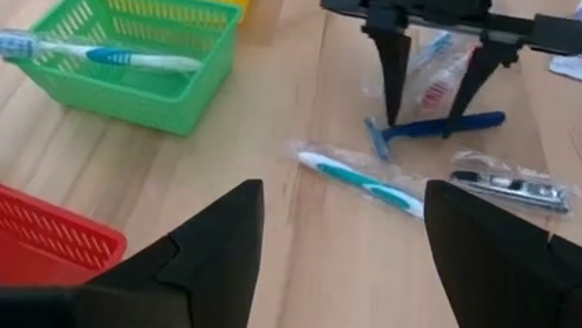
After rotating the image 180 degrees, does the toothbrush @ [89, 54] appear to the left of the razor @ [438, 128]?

No.

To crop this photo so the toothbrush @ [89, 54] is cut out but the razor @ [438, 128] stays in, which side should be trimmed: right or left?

Left.

